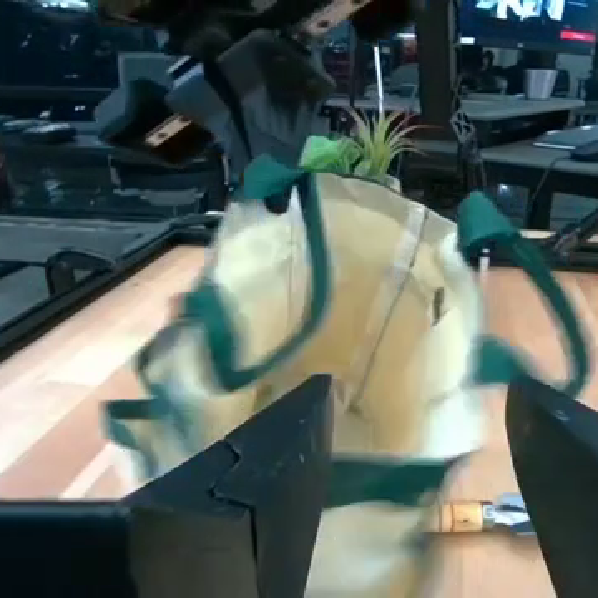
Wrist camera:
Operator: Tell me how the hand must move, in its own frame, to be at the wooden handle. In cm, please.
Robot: 4.1cm right, then 16.7cm down, then 15.4cm forward
